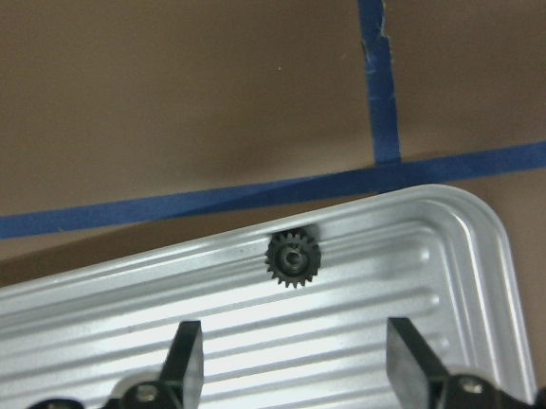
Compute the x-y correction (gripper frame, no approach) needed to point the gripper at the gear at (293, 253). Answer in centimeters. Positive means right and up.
0.1, 2.8
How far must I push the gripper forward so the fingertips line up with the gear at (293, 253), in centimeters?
1.5
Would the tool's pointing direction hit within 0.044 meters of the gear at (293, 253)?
Yes
